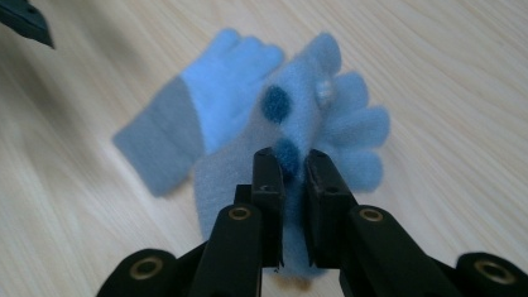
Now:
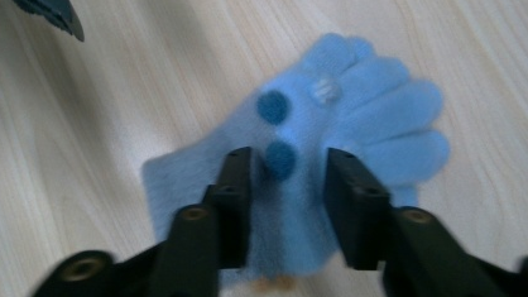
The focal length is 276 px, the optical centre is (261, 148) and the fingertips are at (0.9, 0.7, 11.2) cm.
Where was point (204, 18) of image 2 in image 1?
[130, 35]
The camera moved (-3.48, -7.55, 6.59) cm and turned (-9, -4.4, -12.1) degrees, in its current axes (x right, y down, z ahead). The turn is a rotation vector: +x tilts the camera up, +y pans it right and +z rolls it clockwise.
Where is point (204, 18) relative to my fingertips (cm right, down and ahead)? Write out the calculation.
Same point in image 1: (130, 35)
Lens distortion: small
Without the rotation = (130, 35) rotated by (9, 4.4, 12.1) degrees = (177, -40)
Disparity in y = -40 - 18 = -58 px
Pixels from centre = -40 - 148 = -188 px
Depth = (focal length * move down - pixels from centre * move ahead) / disparity = (276 * (-7.55) - (-188) * 6.59) / (-58) = (-2083.8 - (-1238.92)) / (-58) = -844.88 / (-58) = 14.6 cm
Right of the camera = (x - centre x) * depth / focal length = (204 - 261) * 14.6 / 276 = -3.0 cm
Down from the camera = (y - centre y) * depth / focal length = (18 - 148) * 14.6 / 276 = -6.9 cm
Offset = (right, down, depth) - fingertips = (-3.0, -6.9, 14.6) - (0.9, 0.7, 11.2) = (-3.9, -7.6, 3.4) cm
Between the fingers? no
